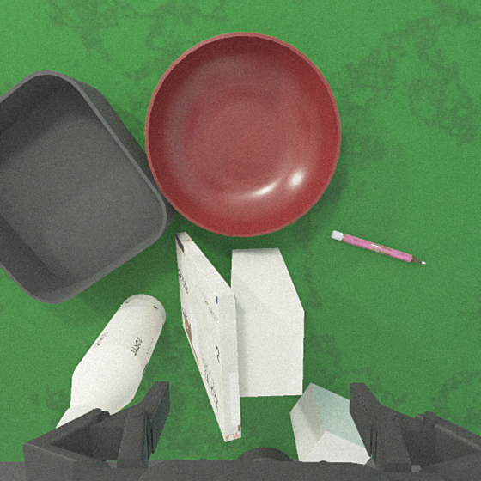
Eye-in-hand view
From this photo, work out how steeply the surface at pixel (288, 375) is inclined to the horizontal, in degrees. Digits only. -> 0
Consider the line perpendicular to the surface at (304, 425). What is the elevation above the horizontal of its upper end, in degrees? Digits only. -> 0
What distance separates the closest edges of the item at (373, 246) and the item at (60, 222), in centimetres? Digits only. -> 17.7
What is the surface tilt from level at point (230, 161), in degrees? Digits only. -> 0
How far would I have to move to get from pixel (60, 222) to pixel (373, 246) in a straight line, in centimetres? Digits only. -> 35.2
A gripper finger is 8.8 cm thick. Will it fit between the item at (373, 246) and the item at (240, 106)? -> No.
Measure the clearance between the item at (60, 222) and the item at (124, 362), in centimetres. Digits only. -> 4.3
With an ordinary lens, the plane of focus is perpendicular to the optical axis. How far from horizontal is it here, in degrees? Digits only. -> 16
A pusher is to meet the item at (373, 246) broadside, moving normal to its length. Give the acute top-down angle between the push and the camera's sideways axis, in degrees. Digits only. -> 70
